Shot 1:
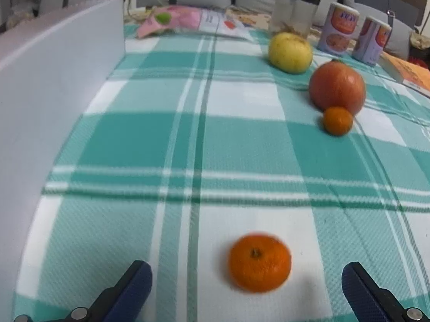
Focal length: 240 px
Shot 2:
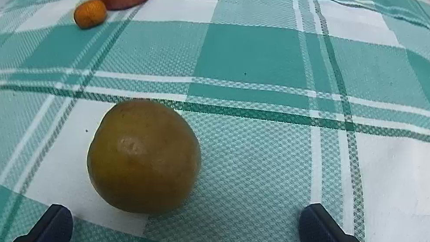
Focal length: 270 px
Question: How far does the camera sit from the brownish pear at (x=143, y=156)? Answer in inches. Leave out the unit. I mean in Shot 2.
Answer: 3.7

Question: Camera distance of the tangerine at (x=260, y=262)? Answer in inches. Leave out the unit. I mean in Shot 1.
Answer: 4.4

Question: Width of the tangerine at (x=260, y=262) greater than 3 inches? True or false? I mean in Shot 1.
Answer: False

